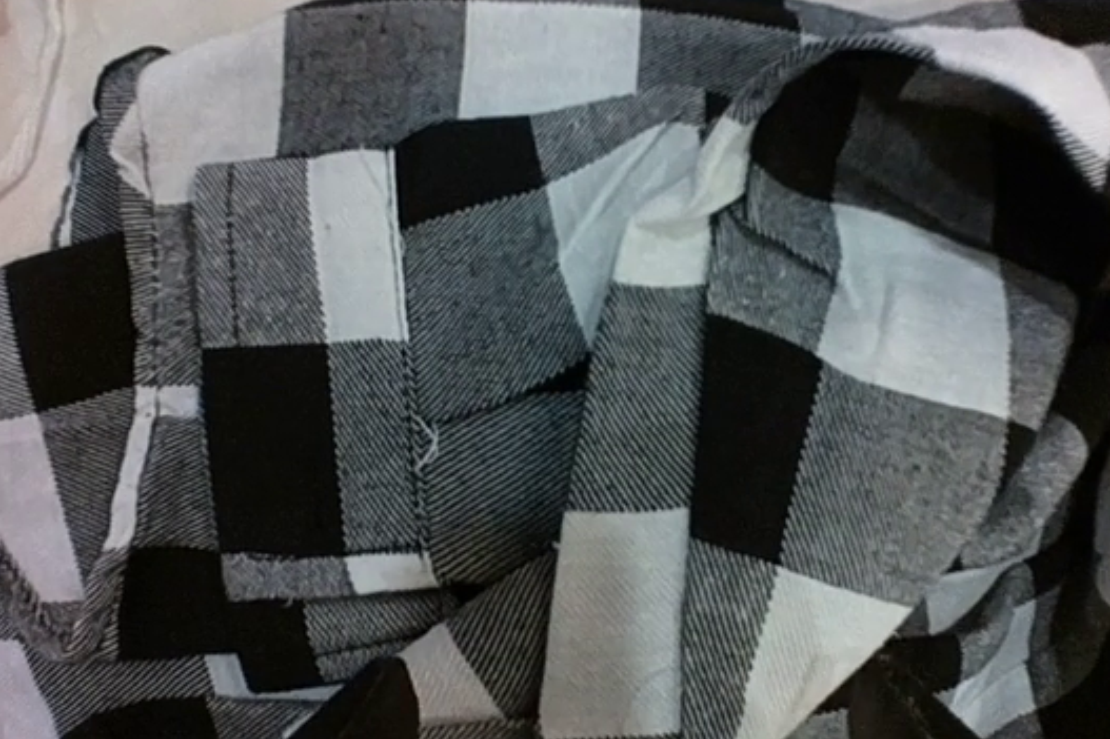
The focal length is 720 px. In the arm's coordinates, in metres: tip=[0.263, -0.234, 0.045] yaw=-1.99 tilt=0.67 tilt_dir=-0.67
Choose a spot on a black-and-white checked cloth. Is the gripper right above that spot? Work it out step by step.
Black-and-white checked cloth: pixel (620, 354)
Going straight down, the gripper lands at: (616, 679)
Error right in the image ≈ 0.001 m
Error up in the image ≈ 0.054 m
Image right, in the arm's axes = (cos(yaw), sin(yaw)) = (cos(-1.99), sin(-1.99)) = (-0.407, -0.913)
Image up, in the arm's axes = (-sin(yaw), cos(yaw)) = (0.913, -0.407)
Move = error right × image right + error up × image up = 0.001 × (-0.407, -0.913) + 0.054 × (0.913, -0.407) = (0.049, -0.023) m
Target = tip + move = (0.263, -0.234) + (0.049, -0.023) = (0.312, -0.257) m
Distance to move = √(0.049² + (-0.023)²) = 0.054 m
Lined up (within 0.02 m)? 0.054 ≥ 0.02, so no
